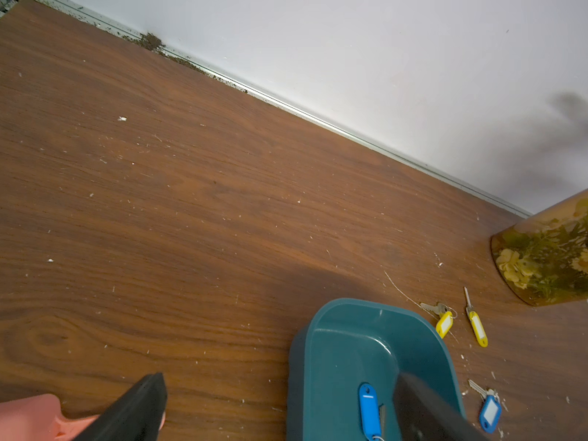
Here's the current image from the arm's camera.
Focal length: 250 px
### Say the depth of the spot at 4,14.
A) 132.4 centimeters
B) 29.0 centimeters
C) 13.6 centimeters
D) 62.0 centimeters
B

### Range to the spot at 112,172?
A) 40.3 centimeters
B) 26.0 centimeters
B

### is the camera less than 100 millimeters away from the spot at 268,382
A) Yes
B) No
B

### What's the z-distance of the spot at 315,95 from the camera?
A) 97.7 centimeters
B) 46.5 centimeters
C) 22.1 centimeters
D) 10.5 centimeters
B

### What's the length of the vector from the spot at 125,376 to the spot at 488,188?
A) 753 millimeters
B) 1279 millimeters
A

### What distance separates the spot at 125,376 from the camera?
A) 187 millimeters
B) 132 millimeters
A

